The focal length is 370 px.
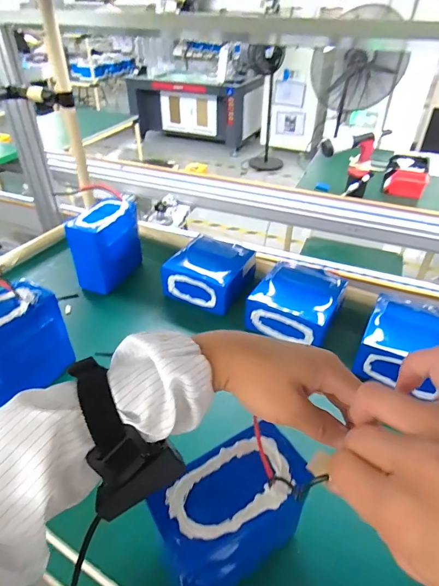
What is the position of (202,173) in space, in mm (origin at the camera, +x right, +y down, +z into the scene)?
(-72, -515, 1609)

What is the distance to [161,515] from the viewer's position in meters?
0.31

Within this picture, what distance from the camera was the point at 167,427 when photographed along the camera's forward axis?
25.8 centimetres

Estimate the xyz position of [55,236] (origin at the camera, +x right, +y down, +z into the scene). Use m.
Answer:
(-0.394, -0.136, 0.900)

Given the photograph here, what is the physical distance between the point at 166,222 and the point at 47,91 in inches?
28.55

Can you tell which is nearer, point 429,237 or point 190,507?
point 190,507

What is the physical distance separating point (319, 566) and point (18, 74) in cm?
128.7

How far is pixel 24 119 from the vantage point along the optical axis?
108.5cm

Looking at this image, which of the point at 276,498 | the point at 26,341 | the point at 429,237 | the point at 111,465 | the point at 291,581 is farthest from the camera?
the point at 429,237

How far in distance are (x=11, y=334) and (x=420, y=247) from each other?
1411 mm

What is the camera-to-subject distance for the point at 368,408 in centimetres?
20.0

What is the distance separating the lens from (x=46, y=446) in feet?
0.74

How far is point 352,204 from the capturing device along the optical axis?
4.879 ft

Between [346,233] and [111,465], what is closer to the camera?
[111,465]

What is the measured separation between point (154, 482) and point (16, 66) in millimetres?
1171

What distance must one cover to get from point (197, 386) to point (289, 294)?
443mm

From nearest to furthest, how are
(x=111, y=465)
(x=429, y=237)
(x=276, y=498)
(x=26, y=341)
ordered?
(x=111, y=465) < (x=276, y=498) < (x=26, y=341) < (x=429, y=237)

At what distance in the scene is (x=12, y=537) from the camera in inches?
8.46

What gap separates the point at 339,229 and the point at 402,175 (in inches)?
12.08

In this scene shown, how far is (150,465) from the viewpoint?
0.29 m

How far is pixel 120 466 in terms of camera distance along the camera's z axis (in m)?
0.26

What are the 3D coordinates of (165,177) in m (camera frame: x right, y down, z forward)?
(-0.229, -0.487, 1.577)

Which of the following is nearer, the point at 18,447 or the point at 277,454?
the point at 18,447
